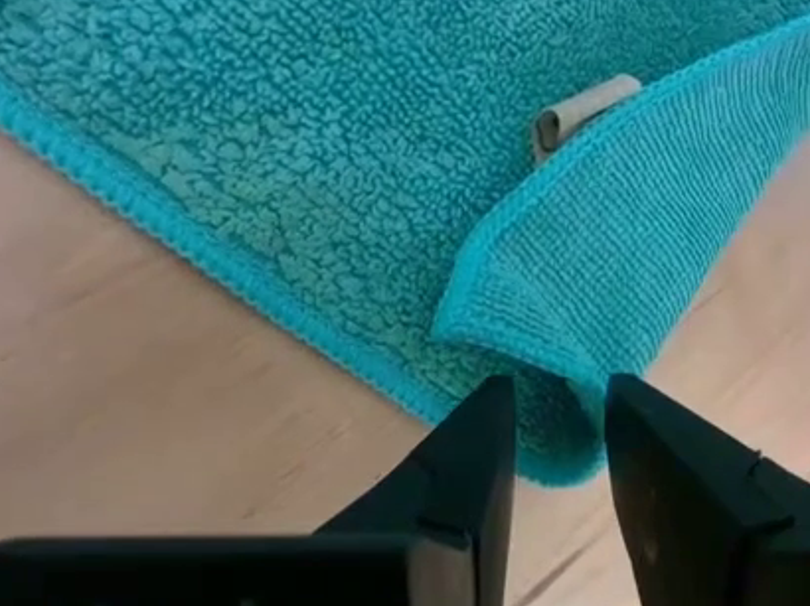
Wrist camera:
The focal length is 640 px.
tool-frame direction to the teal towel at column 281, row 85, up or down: up
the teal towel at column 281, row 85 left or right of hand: left
